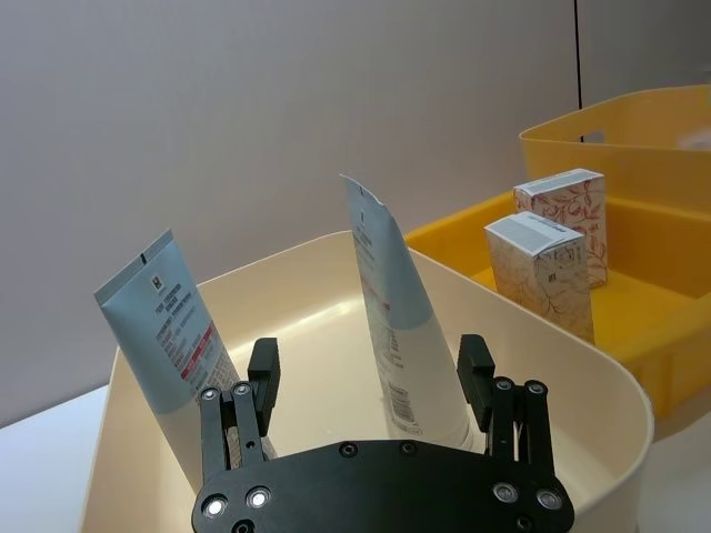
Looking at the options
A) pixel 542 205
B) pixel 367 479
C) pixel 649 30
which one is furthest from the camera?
pixel 649 30

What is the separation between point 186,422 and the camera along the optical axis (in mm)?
199

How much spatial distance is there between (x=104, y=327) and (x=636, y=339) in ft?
1.48

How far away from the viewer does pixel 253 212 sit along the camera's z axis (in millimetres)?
458

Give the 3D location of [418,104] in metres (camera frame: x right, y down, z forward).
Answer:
(0.072, -0.183, 0.489)

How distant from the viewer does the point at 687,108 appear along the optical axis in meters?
0.48

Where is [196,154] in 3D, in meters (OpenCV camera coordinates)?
(-0.153, -0.109, 0.421)

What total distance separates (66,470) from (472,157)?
0.52m

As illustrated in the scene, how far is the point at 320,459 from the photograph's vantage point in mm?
118

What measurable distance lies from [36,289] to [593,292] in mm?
508

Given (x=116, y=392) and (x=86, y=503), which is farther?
(x=116, y=392)

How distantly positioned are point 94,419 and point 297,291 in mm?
225

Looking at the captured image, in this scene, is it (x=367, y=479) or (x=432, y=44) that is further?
(x=432, y=44)

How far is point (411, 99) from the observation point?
0.48 metres

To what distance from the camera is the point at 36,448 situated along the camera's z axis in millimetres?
384

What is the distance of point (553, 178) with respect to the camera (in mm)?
366

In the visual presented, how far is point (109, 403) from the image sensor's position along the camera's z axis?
0.28 metres

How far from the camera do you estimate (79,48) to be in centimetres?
36.2

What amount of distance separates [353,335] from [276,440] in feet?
0.42

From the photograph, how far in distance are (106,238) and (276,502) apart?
38.5 cm

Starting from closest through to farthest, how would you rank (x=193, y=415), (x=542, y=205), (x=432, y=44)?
(x=193, y=415)
(x=542, y=205)
(x=432, y=44)

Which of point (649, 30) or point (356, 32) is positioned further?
point (649, 30)

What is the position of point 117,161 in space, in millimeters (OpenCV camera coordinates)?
(-217, -98, 398)
